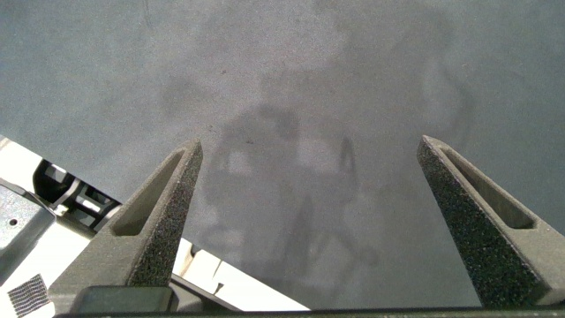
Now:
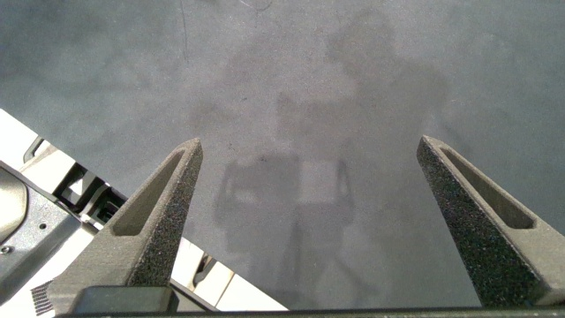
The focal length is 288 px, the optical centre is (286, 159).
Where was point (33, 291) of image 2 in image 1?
[10, 293]
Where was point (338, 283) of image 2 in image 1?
[336, 267]
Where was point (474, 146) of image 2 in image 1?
[484, 116]
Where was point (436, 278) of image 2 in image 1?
[438, 257]
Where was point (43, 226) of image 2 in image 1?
[14, 222]
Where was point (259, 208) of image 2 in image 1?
[248, 194]
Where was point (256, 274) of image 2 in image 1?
[249, 263]
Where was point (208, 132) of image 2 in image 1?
[184, 113]
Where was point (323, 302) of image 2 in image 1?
[321, 287]
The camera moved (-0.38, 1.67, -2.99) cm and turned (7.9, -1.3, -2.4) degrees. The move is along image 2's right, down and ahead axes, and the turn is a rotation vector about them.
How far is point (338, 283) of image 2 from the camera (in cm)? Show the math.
Match in image 1: (336, 267)
Lens distortion: small
With the camera's turn undone = (336, 267) rotated by (-7.9, 1.3, 2.4) degrees = (341, 318)
Parallax in y = 318 - 283 = 35 px
Pixels from centre = 318 - 159 = 159 px
Depth = (focal length * move down - pixels from centre * move ahead) / parallax = (288 * 1.67 - 159 * (-2.99)) / 35 = (480.96 - (-475.41)) / 35 = 956.37 / 35 = 27.3 cm
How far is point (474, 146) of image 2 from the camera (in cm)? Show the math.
Match in image 1: (484, 116)
Lens distortion: small
With the camera's turn undone = (484, 116) rotated by (-7.9, 1.3, 2.4) degrees = (493, 164)
Parallax in x = 493 - 474 = 19 px
Pixels from centre = 493 - 286 = 207 px
Depth = (focal length * move right - pixels from centre * move ahead) / parallax = (288 * (-0.38) - 207 * (-2.99)) / 19 = (-109.44 - (-618.93)) / 19 = 509.49 / 19 = 26.8 cm
